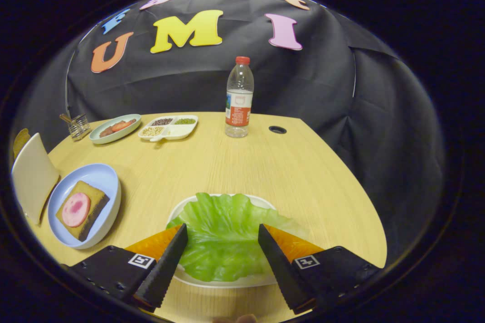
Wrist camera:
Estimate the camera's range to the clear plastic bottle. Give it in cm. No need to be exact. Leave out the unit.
29

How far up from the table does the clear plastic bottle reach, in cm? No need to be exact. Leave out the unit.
21

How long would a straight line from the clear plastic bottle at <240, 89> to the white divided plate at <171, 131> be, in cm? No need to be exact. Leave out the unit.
22

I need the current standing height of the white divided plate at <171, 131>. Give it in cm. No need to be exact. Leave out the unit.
2

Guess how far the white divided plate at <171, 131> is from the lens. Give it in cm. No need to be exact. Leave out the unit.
37

